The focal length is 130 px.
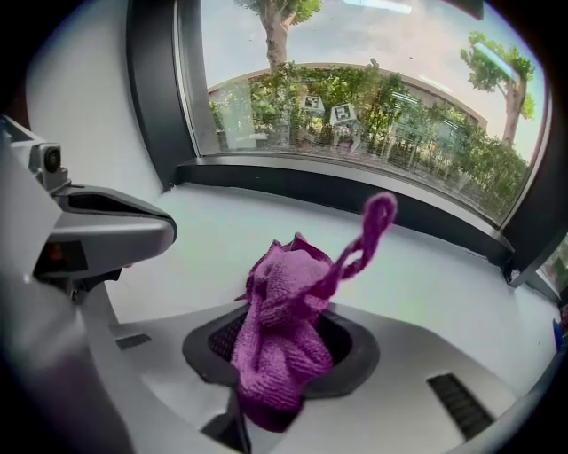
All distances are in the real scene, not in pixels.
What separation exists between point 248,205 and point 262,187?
0.145 ft

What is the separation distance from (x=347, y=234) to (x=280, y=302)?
13.8cm

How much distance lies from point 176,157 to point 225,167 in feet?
0.66

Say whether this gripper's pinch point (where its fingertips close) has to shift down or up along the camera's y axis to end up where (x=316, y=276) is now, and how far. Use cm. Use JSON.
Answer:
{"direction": "up", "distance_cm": 2.4}

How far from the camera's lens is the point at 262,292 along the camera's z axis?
88 millimetres

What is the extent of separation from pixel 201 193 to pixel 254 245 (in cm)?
20.7

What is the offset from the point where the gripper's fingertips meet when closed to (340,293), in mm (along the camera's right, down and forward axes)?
(62, 9, 12)

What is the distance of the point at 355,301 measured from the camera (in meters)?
0.11

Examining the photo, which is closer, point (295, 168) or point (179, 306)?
point (179, 306)

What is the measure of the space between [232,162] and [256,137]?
9.6 centimetres

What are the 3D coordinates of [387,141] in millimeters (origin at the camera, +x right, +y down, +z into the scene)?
(182, -157, 175)

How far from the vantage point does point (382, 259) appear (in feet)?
0.46

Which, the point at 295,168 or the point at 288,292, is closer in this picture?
the point at 288,292

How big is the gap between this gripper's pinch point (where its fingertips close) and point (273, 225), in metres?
0.10

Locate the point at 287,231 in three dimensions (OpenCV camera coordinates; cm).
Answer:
(0.6, 0.2, 17.9)

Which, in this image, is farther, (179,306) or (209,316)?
(179,306)

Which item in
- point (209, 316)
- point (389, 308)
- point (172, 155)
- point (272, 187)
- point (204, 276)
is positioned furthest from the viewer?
point (172, 155)

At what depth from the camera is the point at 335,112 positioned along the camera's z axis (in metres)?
0.18

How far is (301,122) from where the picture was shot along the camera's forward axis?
8.64 inches

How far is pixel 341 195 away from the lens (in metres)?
0.19

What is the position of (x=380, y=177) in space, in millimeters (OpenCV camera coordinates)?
(154, -84, 179)

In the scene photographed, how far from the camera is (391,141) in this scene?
17.1cm

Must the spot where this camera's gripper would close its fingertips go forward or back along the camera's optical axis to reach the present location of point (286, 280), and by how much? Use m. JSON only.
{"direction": "back", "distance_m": 0.029}

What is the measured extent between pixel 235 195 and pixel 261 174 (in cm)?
6.9

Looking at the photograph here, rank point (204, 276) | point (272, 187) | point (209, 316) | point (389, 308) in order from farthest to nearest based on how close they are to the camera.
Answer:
point (272, 187)
point (204, 276)
point (389, 308)
point (209, 316)

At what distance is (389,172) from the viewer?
7.75 inches

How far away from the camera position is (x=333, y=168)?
0.20 m
